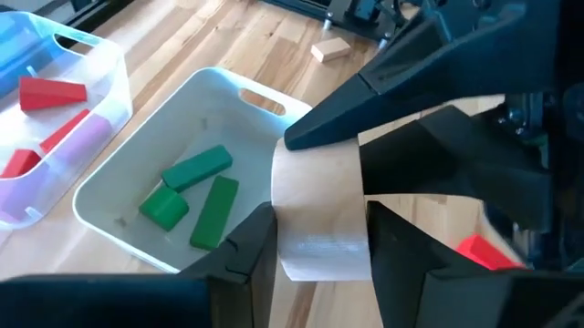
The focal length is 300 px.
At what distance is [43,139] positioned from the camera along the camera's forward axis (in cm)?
31.8

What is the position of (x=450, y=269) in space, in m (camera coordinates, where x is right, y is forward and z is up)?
(0.033, 0.062, -0.022)

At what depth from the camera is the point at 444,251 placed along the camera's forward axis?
0.229 feet

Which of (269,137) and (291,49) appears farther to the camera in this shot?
(291,49)

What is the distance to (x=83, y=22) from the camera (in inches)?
16.30

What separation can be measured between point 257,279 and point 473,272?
0.046m

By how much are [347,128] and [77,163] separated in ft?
1.012

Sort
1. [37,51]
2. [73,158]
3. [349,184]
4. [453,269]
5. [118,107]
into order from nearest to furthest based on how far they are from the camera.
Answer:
[453,269]
[349,184]
[73,158]
[118,107]
[37,51]

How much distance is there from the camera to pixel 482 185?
105mm

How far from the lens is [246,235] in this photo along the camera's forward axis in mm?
77

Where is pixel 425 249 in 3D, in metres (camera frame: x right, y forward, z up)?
(0.032, 0.071, -0.020)

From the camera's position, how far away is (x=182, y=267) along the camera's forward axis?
0.273 metres

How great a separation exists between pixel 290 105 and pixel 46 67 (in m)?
0.317

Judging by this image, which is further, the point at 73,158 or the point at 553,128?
the point at 73,158

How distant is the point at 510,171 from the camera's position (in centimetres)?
9.8

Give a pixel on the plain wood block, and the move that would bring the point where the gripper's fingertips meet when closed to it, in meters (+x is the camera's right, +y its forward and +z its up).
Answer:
(321, 214), offset (-0.001, -0.016, 0.004)

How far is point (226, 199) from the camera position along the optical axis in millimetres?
304

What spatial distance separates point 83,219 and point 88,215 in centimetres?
1.2
